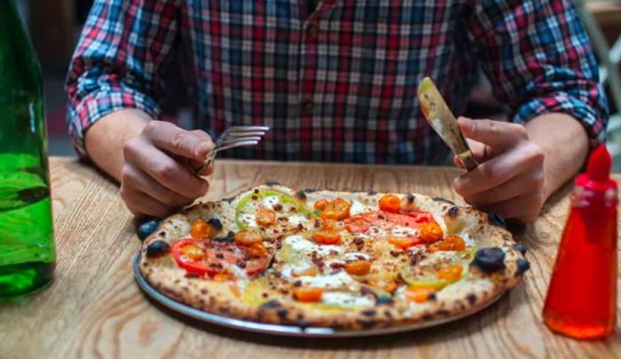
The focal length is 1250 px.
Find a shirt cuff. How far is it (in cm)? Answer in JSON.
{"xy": [570, 109], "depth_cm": 140.5}
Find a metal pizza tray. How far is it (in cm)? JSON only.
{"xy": [275, 327], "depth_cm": 94.4}
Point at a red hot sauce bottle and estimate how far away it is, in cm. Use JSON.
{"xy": [587, 258], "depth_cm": 94.7}
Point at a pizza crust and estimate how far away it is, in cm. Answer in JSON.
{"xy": [323, 315], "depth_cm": 94.2}
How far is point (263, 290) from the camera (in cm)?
99.3
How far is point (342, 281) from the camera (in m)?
1.01
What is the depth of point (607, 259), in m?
0.95
